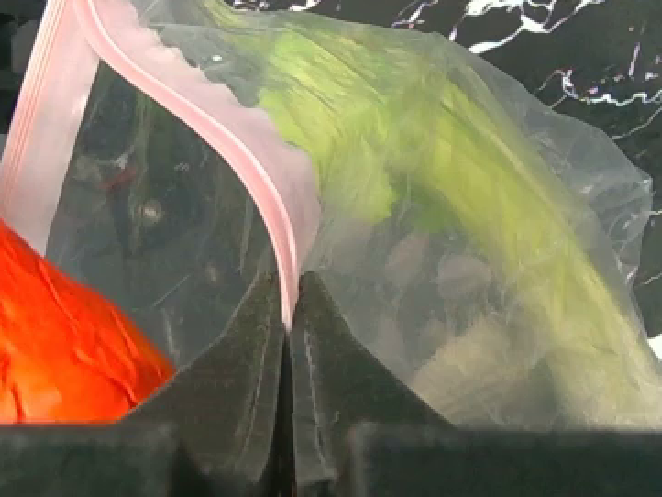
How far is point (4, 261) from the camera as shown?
0.455 ft

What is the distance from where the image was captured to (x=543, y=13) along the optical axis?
1.497ft

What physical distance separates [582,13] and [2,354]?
0.40 meters

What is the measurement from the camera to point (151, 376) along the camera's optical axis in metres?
0.13

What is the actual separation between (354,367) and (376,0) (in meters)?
0.45

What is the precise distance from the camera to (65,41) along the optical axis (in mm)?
175

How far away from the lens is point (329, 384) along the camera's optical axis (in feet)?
0.30

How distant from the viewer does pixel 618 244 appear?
41.6 centimetres

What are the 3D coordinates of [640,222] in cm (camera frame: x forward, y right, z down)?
(41.4, 15.9, -1.4)

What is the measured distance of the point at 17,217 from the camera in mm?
182

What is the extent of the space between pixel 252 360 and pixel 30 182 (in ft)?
0.35

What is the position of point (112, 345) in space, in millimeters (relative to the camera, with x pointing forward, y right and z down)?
(134, -37, 16)

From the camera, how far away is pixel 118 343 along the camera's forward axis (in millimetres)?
135

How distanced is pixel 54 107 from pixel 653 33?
1.154 feet
